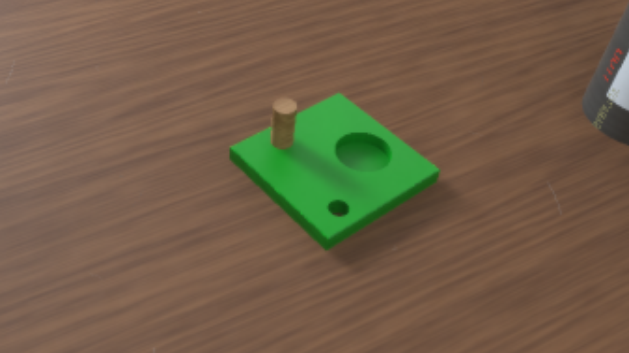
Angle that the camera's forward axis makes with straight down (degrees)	45
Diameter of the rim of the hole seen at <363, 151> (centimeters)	2.8
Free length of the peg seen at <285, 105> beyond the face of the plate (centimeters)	2.3
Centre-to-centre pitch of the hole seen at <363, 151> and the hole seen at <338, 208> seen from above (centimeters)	4.0
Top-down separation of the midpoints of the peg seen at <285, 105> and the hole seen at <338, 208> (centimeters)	5.0
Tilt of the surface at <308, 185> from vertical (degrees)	90
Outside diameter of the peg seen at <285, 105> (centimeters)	1.1
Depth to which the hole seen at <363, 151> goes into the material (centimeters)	0.7
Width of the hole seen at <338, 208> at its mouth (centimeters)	1.0
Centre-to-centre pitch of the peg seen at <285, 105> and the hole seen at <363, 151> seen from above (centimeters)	4.0
